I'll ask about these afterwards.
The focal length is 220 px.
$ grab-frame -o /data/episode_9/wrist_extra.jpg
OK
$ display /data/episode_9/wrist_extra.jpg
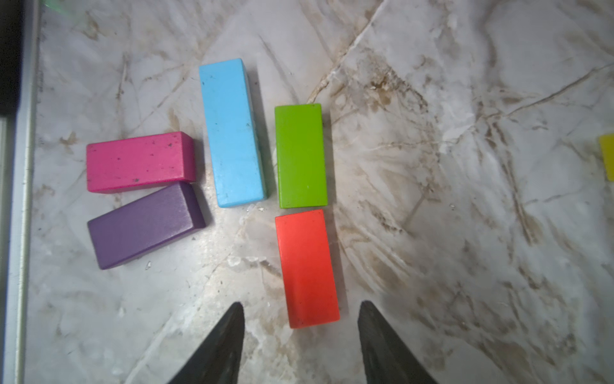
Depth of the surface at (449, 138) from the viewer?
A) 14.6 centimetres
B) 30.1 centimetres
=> A) 14.6 centimetres
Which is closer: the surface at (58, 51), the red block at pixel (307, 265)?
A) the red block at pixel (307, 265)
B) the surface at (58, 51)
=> A) the red block at pixel (307, 265)
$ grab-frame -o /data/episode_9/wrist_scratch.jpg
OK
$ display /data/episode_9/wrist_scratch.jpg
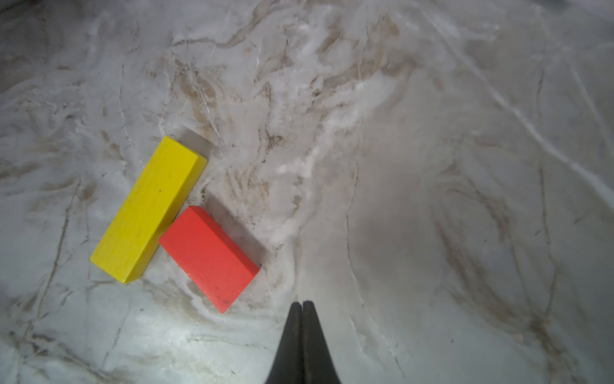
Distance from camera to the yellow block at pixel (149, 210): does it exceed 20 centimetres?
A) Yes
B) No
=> B) No
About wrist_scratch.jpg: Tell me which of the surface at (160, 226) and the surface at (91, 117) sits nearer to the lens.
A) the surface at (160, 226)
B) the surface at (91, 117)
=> A) the surface at (160, 226)
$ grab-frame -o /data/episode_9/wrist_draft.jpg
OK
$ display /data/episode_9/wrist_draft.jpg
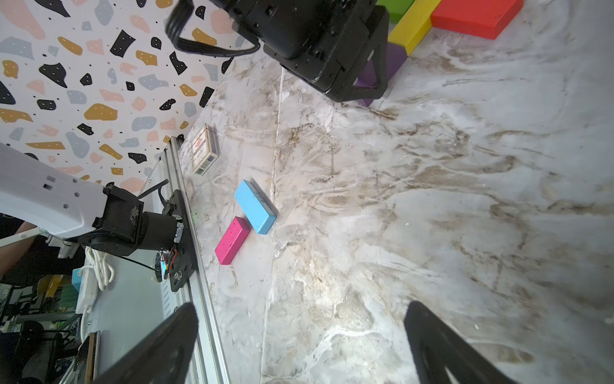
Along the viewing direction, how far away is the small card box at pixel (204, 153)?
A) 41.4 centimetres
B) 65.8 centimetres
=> A) 41.4 centimetres
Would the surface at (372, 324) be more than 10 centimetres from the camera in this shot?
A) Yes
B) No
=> A) Yes
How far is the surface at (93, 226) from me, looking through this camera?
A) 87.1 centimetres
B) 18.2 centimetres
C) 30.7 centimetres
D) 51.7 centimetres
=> C) 30.7 centimetres
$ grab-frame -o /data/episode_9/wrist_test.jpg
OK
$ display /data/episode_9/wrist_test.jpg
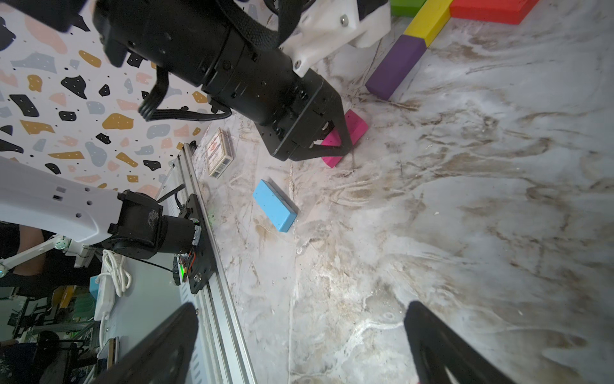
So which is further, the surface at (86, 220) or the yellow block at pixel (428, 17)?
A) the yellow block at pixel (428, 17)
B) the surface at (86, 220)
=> B) the surface at (86, 220)
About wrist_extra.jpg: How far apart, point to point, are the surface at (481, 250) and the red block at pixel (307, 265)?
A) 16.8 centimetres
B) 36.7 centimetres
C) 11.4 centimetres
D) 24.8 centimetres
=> C) 11.4 centimetres
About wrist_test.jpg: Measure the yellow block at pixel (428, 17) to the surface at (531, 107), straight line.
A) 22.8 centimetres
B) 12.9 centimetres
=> B) 12.9 centimetres
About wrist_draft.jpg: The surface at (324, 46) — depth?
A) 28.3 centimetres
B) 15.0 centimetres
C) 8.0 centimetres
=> B) 15.0 centimetres
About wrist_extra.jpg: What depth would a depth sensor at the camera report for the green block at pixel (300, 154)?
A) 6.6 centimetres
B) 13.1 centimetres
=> B) 13.1 centimetres
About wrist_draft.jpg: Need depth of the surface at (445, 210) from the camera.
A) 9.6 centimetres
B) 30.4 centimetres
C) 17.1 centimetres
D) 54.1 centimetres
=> C) 17.1 centimetres
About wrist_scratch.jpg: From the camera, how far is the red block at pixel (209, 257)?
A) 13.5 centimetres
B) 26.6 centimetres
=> A) 13.5 centimetres
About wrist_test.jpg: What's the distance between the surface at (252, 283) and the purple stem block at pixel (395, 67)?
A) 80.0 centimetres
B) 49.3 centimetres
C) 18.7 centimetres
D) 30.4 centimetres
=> D) 30.4 centimetres
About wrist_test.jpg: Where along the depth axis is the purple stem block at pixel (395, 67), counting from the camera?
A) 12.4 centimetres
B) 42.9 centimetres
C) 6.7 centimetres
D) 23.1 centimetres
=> D) 23.1 centimetres
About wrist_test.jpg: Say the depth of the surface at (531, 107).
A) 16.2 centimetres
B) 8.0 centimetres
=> A) 16.2 centimetres
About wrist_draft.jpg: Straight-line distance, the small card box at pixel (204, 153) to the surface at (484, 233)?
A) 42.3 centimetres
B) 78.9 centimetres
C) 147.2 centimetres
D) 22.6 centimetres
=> A) 42.3 centimetres
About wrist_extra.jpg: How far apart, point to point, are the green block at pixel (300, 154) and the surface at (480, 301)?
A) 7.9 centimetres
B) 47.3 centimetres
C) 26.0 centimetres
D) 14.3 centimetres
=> D) 14.3 centimetres
